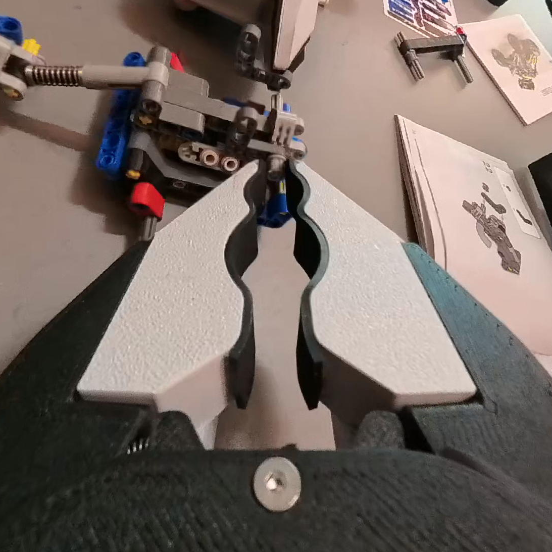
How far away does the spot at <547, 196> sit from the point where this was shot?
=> 28.2 centimetres
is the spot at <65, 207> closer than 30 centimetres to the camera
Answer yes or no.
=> yes
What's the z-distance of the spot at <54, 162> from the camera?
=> 14.2 centimetres
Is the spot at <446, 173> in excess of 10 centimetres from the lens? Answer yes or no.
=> yes
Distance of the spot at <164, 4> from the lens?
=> 18.2 centimetres
